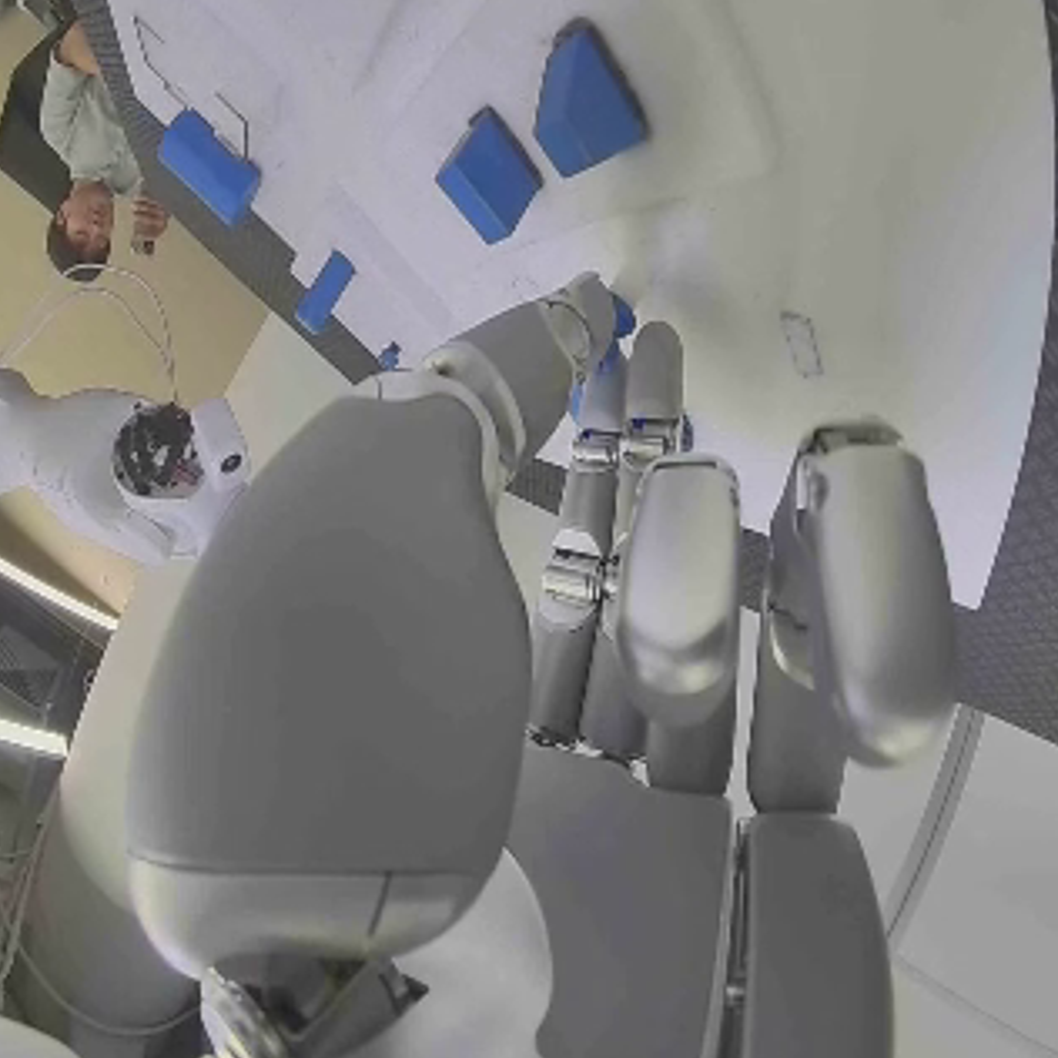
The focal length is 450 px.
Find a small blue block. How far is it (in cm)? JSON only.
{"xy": [487, 175], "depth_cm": 10.0}
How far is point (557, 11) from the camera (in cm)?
7.0
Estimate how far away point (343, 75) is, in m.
0.116
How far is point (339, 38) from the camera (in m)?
0.103
